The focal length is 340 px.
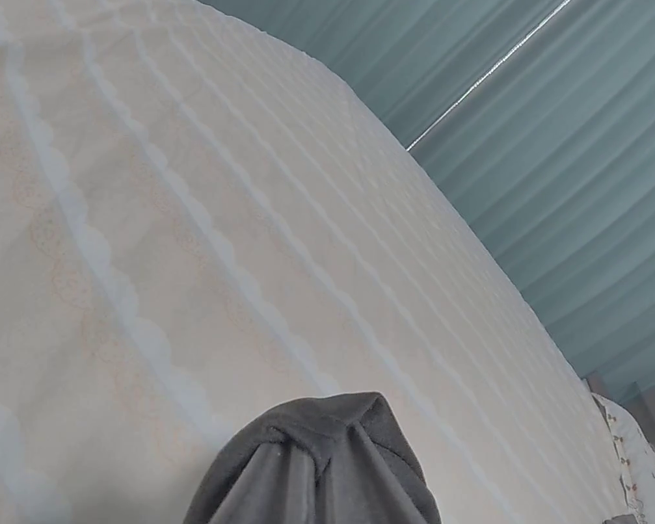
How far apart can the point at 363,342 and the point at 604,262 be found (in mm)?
1437

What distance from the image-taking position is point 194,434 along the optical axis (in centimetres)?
13.5

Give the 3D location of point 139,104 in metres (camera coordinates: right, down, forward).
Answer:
(-0.154, -0.129, 0.237)

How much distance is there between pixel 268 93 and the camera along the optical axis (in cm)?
46.3

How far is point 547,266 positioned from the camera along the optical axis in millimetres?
1277

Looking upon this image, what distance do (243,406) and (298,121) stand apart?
0.427 meters

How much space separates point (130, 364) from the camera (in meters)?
0.132

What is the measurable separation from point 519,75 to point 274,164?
1304mm

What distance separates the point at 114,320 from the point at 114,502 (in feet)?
0.256

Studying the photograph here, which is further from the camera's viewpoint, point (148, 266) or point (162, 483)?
point (148, 266)

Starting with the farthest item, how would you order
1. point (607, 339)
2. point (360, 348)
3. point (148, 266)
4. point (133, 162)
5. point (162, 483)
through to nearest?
point (607, 339), point (360, 348), point (133, 162), point (148, 266), point (162, 483)

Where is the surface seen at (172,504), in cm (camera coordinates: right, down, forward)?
(-6.0, 9.7, 11.0)

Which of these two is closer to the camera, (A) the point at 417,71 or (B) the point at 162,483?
(B) the point at 162,483

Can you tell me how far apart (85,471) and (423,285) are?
0.396 m

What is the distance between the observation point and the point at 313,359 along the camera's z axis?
0.215 meters

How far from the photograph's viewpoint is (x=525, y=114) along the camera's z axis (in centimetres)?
116.1

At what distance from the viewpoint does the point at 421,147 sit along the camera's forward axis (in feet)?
4.516

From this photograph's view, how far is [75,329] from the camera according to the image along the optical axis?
0.122 m

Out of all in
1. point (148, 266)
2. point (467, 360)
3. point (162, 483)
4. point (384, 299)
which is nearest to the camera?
point (162, 483)

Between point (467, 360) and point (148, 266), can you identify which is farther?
point (467, 360)

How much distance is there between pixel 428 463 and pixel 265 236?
21.3 cm

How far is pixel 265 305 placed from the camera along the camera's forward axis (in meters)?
0.214

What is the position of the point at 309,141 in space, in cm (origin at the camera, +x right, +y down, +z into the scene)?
(-2.5, -17.0, 45.8)
